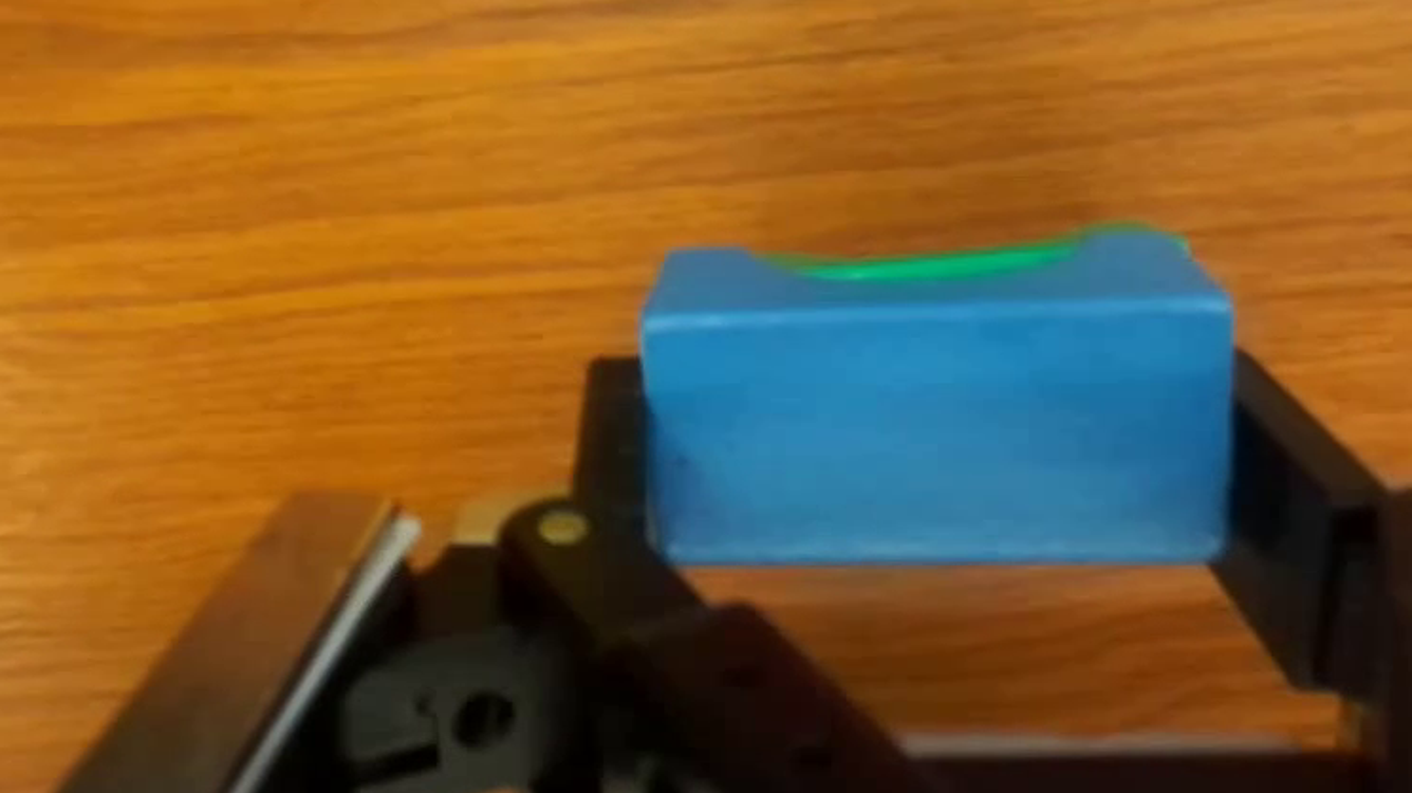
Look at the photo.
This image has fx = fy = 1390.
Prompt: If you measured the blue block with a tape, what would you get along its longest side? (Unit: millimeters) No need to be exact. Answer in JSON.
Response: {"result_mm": 61}

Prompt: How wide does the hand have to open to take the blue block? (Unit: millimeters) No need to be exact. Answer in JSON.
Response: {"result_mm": 34}

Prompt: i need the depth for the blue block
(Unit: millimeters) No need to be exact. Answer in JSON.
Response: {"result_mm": 149}

